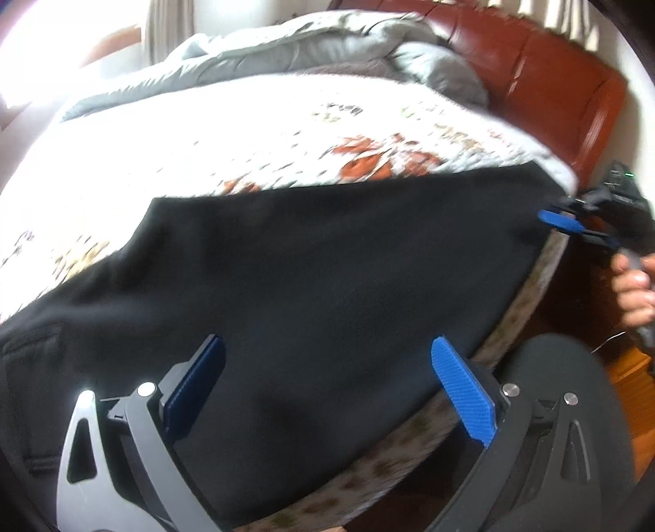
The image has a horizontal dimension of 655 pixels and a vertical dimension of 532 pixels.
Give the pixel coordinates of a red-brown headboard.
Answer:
(532, 70)

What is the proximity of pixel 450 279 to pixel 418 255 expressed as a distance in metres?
0.032

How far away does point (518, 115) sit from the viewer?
2.151 feet

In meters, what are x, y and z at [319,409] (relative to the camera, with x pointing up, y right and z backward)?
(-0.074, -0.005, -0.116)

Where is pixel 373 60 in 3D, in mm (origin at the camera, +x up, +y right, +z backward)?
(701, 151, -625)

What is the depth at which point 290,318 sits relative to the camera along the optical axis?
0.476ft

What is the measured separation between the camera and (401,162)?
0.925ft

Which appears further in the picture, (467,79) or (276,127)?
(467,79)

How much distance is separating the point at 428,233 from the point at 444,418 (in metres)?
0.149

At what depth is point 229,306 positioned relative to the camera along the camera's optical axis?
0.145m

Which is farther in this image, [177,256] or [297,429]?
[177,256]

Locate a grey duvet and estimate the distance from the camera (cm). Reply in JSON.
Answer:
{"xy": [328, 53], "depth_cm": 61.1}

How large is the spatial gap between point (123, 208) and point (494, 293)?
366 millimetres

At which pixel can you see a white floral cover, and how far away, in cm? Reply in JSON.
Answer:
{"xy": [246, 139], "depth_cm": 28.9}

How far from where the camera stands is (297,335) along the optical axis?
0.458 ft

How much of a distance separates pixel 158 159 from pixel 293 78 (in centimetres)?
53.3

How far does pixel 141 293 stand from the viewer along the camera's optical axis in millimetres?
136

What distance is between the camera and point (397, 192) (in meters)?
0.232

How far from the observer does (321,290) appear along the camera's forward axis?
16.0cm
